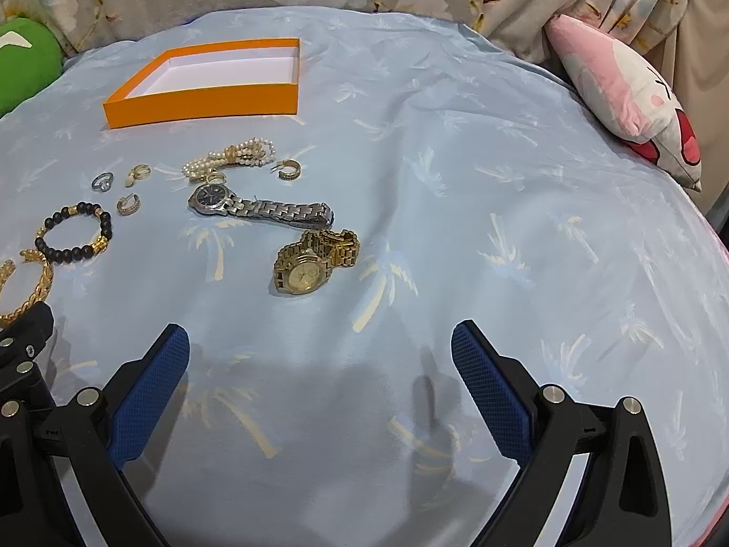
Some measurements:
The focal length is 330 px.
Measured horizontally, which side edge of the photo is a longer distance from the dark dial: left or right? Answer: right
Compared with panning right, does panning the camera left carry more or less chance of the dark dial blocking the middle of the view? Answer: more
